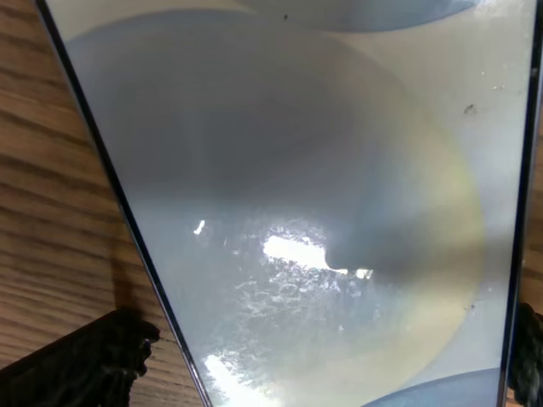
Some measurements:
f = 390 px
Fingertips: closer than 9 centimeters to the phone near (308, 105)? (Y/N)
Y.
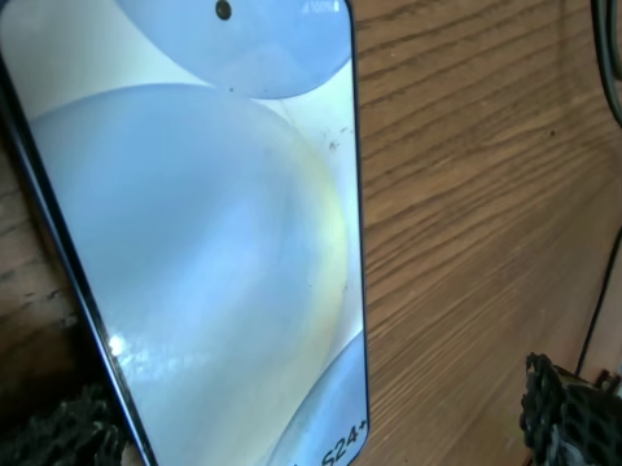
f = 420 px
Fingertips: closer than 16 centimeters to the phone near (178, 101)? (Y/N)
Y.
